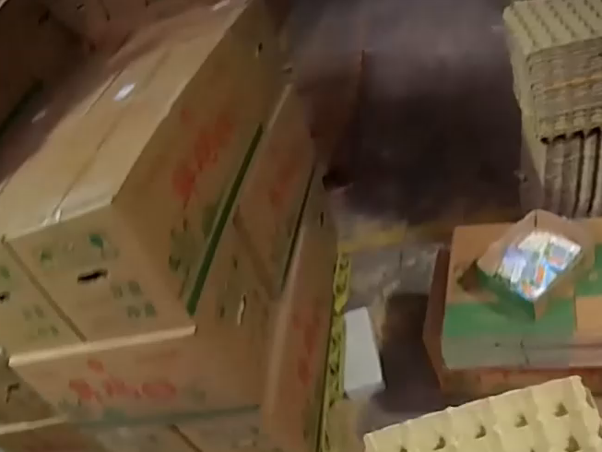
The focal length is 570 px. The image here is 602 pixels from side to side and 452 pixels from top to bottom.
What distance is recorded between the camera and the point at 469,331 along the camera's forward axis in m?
1.28

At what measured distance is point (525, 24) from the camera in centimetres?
142.2

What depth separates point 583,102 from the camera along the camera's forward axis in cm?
139.0

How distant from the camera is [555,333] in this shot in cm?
118.7

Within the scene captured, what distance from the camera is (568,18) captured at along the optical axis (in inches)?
54.51

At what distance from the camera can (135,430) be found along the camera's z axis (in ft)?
4.97
